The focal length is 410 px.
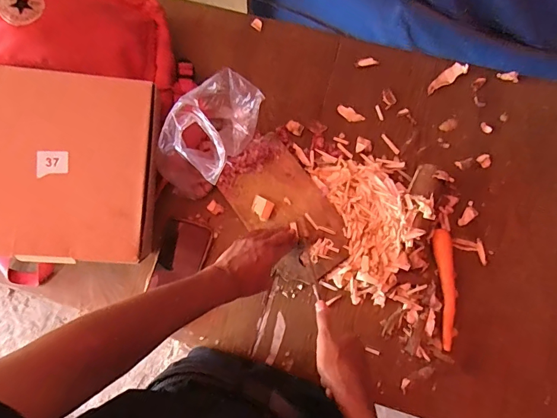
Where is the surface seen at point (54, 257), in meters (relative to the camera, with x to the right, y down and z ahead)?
(-0.309, 0.067, 0.548)

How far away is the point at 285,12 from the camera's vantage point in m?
1.145

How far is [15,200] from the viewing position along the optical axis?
21.46 inches

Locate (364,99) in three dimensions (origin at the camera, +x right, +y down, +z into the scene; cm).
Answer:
(15.5, -19.8, 74.1)

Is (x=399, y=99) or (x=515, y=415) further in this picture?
(x=399, y=99)

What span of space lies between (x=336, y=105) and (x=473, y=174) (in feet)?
0.865

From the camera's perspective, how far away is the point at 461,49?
3.614ft

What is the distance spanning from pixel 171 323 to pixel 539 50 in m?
1.149

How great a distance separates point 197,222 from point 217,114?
186 millimetres

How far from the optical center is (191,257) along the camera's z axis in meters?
0.785

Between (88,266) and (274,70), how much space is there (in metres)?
0.477

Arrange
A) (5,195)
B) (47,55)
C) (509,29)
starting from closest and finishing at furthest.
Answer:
(5,195), (47,55), (509,29)

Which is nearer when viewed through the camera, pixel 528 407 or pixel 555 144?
pixel 528 407

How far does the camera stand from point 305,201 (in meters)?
0.691

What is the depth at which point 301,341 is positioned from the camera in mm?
655

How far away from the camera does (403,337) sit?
2.115ft

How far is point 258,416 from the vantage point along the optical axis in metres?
0.366

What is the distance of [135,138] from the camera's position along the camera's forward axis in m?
0.563

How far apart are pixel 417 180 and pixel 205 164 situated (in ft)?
1.173

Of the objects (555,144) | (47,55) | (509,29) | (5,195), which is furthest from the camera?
(509,29)

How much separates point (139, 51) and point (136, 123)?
18.1 centimetres

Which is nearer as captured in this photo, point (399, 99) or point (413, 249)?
point (413, 249)

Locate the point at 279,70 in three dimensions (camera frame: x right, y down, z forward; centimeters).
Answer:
(0.2, -25.7, 75.4)
